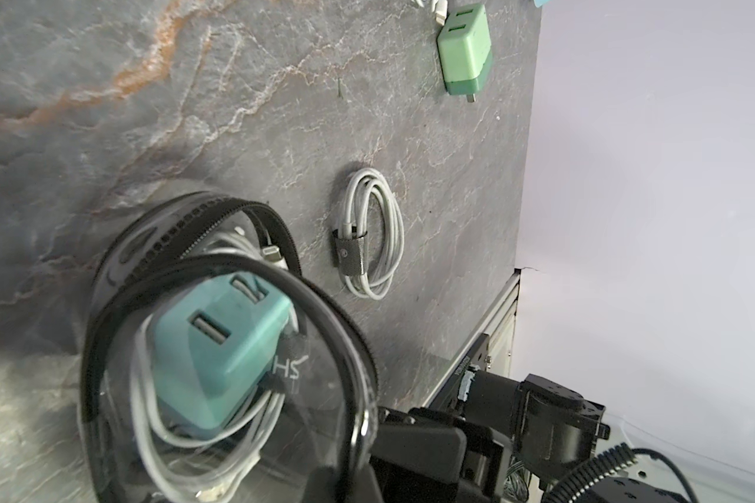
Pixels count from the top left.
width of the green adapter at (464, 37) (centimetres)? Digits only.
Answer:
4.0
